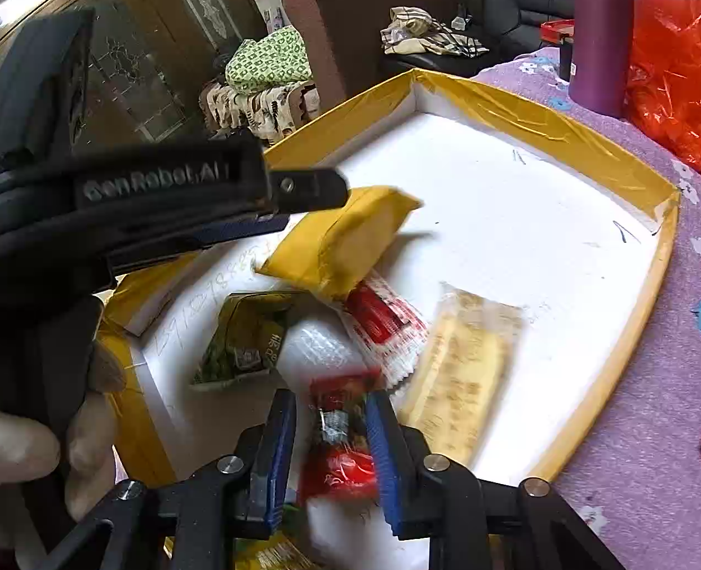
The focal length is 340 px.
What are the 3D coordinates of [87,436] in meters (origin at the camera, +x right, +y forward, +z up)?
(-0.084, 0.077, -0.047)

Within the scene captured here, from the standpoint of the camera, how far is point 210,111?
1.995m

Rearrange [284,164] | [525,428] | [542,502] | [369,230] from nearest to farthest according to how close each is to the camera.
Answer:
[542,502] → [525,428] → [369,230] → [284,164]

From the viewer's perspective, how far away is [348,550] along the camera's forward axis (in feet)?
0.365

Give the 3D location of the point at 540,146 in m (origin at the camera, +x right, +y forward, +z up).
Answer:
(0.136, 0.203, 0.101)

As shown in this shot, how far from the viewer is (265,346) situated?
16.4 centimetres

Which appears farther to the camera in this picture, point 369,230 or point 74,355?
point 369,230

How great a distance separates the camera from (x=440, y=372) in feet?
0.446

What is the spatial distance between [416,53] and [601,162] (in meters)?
1.065

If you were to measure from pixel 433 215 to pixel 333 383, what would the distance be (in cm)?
11.6

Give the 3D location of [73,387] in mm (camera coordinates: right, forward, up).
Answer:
(-87, 78, -31)

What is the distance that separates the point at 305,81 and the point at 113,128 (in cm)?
178.7

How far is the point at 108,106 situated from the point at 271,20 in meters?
1.539

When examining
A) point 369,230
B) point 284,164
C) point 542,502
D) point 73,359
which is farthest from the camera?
point 284,164

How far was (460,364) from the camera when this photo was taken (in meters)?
0.136

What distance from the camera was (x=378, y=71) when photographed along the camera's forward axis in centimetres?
111.4

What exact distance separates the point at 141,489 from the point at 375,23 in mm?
1363

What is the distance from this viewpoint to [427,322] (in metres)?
0.162

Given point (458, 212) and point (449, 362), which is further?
point (458, 212)

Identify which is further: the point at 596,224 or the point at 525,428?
the point at 596,224

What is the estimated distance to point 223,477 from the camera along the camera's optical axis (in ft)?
0.220

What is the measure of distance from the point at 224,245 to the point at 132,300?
0.241 feet

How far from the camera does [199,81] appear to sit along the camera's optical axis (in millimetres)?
2315
